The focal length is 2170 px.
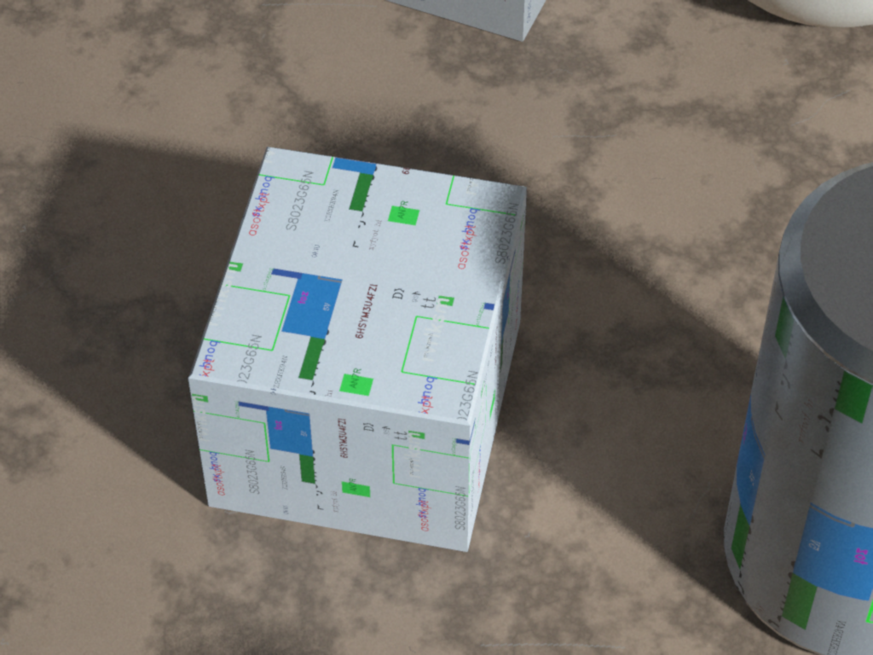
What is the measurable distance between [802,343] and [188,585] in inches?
7.15

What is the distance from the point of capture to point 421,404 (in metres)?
0.52

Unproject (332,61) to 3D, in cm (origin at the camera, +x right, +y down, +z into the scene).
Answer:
(-3.2, -8.2, 66.8)

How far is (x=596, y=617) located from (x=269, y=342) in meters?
0.11

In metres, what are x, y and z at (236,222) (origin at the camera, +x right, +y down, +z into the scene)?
(-0.058, -0.031, 0.629)

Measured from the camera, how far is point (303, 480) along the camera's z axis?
550mm

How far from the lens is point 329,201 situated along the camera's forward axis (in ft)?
1.82

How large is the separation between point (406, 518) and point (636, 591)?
62 mm

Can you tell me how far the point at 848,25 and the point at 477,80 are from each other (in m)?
0.11

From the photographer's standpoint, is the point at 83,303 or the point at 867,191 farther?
the point at 83,303

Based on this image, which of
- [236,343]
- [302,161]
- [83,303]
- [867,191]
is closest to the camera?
[867,191]

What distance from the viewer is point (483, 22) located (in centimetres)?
67.2

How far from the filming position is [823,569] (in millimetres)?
511

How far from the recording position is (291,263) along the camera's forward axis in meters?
0.54

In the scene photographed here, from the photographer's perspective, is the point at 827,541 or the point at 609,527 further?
the point at 609,527

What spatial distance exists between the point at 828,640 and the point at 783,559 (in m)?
0.03

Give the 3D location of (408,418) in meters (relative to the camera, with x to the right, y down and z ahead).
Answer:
(-0.007, 0.022, 0.518)

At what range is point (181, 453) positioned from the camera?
0.58 metres

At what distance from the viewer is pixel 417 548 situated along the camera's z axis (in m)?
0.56

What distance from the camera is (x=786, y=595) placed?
52.9 cm

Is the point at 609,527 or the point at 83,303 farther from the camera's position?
the point at 83,303

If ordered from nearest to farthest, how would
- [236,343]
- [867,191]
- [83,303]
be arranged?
[867,191], [236,343], [83,303]

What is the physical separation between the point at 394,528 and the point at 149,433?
0.07 meters
